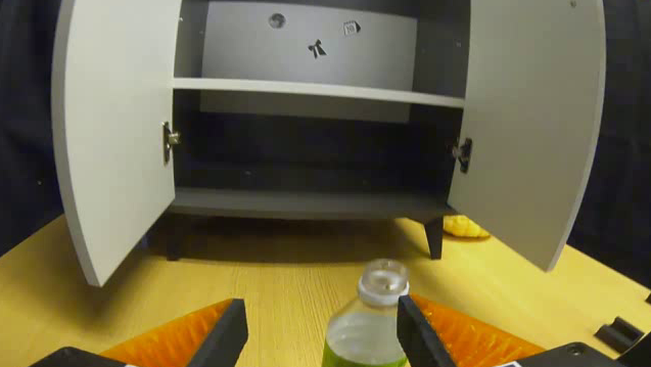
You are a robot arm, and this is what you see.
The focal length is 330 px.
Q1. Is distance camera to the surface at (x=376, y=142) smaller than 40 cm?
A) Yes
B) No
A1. B)

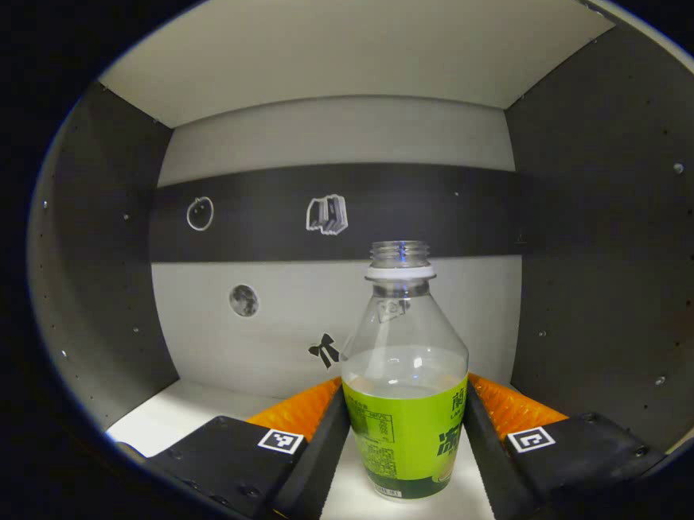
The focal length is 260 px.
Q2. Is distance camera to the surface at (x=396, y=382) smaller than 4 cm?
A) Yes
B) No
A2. B)

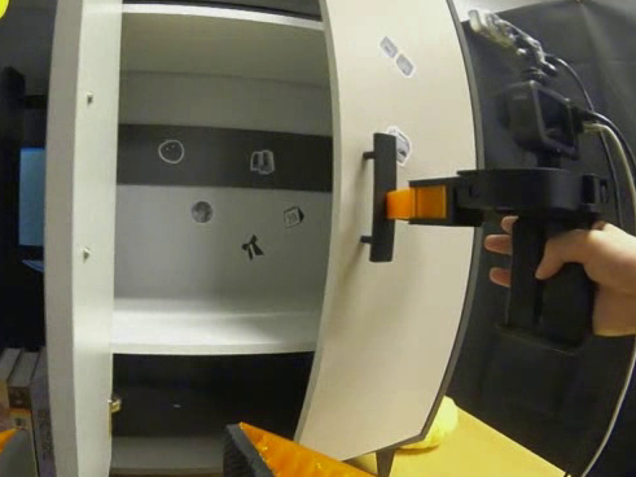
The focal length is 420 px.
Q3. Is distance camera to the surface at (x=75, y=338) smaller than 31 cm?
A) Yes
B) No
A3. A)

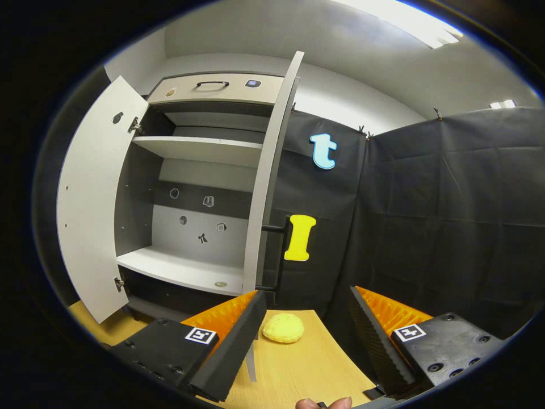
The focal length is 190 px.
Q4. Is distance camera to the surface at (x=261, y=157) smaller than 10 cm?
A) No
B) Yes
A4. A)

